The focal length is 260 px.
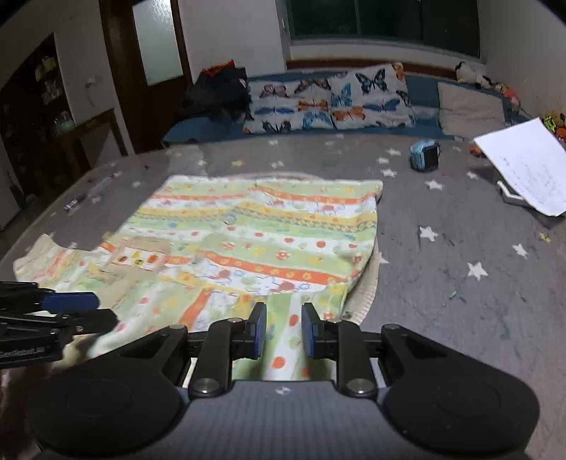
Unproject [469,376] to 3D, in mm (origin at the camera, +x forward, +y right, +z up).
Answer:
(49, 48, -34)

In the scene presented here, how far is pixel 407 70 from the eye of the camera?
165.2 cm

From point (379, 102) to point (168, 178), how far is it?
5.306 feet

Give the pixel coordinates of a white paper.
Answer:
(527, 170)

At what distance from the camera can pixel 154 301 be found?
199 millimetres

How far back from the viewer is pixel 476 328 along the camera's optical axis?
16.2cm

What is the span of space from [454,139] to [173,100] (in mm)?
2384

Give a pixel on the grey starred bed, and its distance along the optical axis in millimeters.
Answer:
(460,268), 211 millimeters

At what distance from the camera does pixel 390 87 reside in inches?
57.63

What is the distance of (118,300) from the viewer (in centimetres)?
20.6

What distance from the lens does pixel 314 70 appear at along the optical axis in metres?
1.661

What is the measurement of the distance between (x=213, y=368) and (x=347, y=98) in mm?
1870

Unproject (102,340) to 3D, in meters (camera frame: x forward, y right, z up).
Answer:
(0.167, -0.148, -0.077)

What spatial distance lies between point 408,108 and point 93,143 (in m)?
3.132

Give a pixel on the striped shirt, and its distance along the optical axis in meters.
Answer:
(268,226), 0.295 meters

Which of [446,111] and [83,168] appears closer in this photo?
[446,111]

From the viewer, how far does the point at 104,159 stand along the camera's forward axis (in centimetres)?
240.1

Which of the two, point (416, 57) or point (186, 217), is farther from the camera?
point (416, 57)

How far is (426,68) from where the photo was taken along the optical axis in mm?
1612

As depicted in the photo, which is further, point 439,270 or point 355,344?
point 439,270
